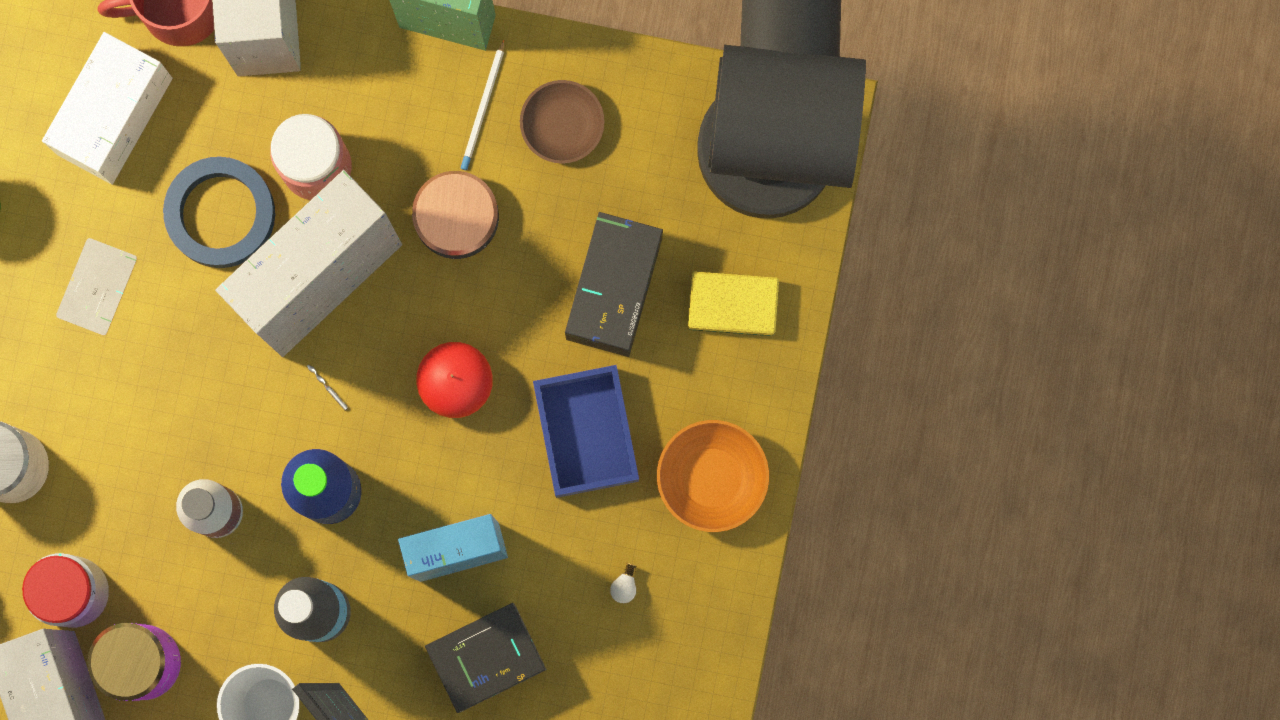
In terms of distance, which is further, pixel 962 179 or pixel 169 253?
pixel 962 179

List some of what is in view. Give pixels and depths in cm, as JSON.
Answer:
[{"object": "tray", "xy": [586, 431], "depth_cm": 305.6}]

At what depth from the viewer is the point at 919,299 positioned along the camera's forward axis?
4.002m

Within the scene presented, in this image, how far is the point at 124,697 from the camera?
9.589ft

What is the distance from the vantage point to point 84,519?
304.9cm

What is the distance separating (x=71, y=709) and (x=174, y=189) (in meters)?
0.536

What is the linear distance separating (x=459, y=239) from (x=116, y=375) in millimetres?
369

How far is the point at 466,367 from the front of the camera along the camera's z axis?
9.837ft

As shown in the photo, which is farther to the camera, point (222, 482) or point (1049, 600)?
point (1049, 600)

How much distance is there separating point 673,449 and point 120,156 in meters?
0.622

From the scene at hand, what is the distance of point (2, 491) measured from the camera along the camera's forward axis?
294.3 cm

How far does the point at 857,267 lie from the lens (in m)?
4.006

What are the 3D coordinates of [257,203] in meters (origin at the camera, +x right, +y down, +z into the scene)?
(-0.381, -0.156, 3.058)

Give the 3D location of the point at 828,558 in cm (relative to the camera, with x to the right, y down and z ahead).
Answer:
(24.3, 25.6, 396.7)

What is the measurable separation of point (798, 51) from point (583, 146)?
2.069 ft

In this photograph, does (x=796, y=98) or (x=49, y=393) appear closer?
(x=796, y=98)

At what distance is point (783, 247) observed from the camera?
3.078 m

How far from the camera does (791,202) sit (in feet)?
9.999
